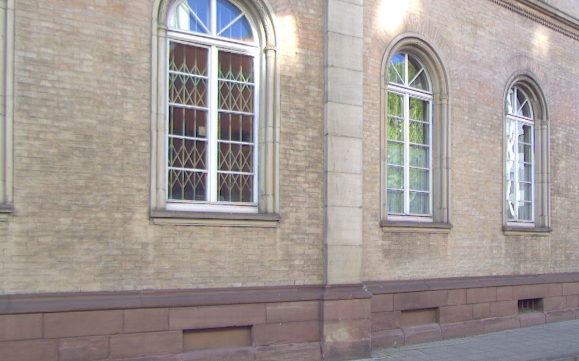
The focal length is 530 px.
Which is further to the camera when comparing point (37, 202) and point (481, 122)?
point (481, 122)

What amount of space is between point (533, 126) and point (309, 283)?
6.32 m

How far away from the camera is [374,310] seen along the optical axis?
24.6ft

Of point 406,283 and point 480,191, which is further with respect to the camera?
point 480,191

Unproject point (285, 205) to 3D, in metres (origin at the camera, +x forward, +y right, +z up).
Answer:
(6.75, -0.03, -0.30)

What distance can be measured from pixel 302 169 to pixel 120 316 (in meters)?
2.77

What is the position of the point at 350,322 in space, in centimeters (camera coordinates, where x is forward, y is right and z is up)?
(680, 80, -178)

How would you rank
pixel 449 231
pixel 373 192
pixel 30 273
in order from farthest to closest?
pixel 449 231
pixel 373 192
pixel 30 273

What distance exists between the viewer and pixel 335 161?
7.05 meters

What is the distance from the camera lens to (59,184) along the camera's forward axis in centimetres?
572

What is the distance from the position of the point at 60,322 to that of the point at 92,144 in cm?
181

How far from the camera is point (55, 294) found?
559 centimetres

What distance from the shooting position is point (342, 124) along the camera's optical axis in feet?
23.2

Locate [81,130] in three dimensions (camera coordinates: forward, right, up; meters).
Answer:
(5.88, -2.17, 0.50)

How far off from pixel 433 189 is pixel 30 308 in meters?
6.02

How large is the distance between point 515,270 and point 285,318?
5.21 m

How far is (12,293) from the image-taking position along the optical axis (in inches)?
215

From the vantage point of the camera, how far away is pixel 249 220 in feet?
21.4

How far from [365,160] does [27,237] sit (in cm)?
440

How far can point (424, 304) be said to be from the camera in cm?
820

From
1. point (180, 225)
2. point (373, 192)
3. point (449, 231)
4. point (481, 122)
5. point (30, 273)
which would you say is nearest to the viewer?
point (30, 273)

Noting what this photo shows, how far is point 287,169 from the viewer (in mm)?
6826
